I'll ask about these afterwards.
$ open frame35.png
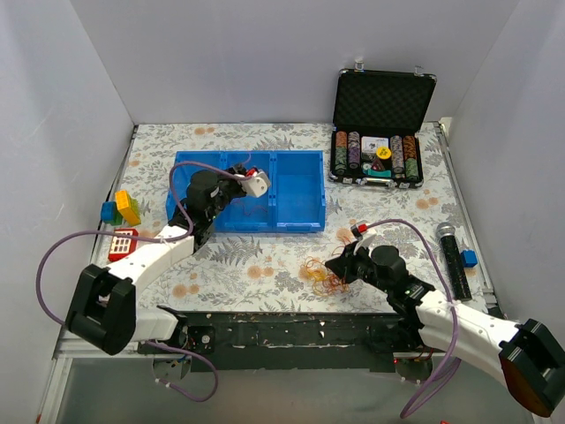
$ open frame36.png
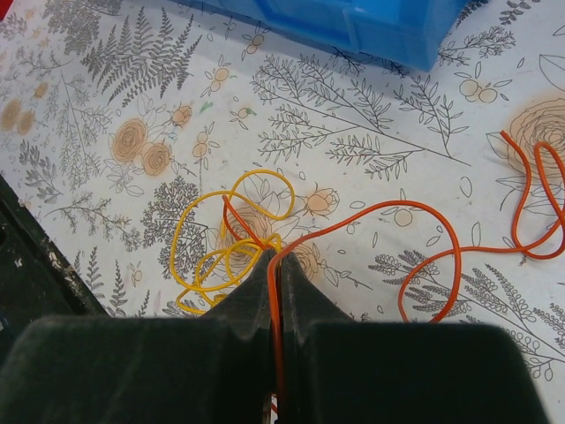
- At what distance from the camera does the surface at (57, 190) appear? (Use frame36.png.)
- 12.6 in.
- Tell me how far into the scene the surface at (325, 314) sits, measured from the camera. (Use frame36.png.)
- 3.2 in.
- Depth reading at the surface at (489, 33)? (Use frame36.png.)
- 7.2 in.
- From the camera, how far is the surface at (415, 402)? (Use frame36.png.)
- 1.2 in.
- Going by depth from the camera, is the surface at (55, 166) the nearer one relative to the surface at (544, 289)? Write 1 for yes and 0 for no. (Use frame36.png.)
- 0
